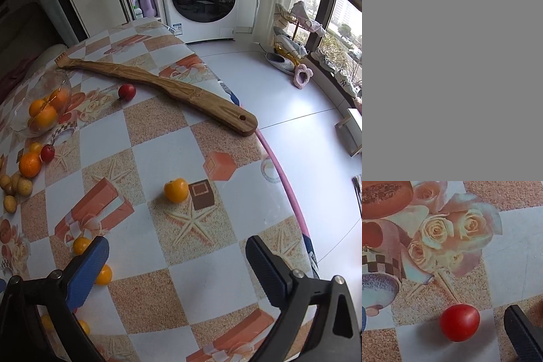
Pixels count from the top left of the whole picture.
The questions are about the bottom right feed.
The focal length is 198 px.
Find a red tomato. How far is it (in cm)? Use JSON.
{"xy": [459, 321], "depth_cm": 10.4}
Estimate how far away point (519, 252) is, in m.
0.13
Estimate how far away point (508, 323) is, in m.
0.10
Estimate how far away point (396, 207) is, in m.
0.14
